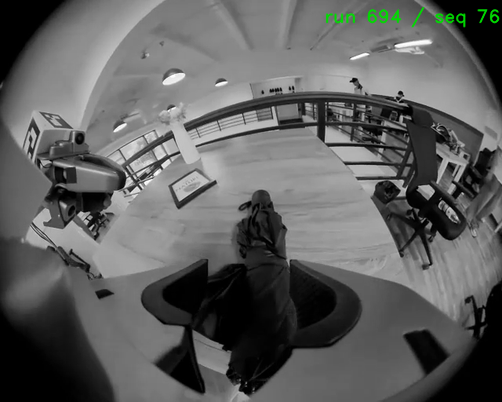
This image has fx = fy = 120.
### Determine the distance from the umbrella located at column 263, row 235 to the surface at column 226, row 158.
18.8 inches

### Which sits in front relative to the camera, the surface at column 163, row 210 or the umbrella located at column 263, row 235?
the umbrella located at column 263, row 235

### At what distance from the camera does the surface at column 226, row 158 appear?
21.4 inches

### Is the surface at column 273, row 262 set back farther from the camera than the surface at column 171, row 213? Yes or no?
no

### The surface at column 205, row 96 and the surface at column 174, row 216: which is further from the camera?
the surface at column 205, row 96

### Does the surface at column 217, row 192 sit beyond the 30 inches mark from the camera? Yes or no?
no

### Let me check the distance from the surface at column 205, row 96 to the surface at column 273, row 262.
282.4 inches

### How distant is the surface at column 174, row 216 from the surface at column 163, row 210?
3.5 inches

